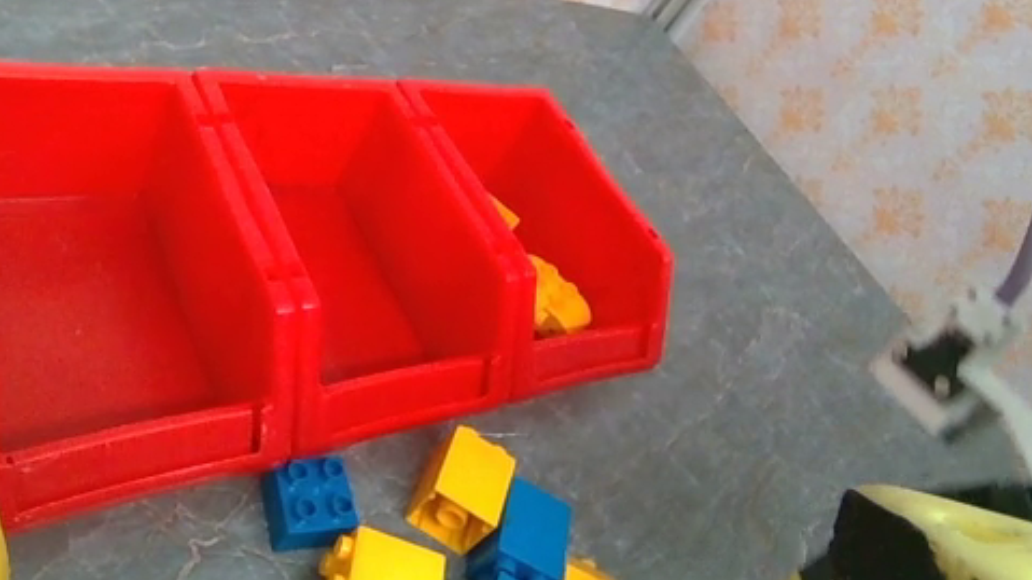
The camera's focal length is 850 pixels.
Prompt: Is the small blue brick @ 309,496 too wide to go between the gripper's fingers at their full opening of 0.07 metres?
Response: no

Prompt: Right or left: which way would the small blue brick @ 309,496 need to move to be horizontally centred in the frame?
Response: right

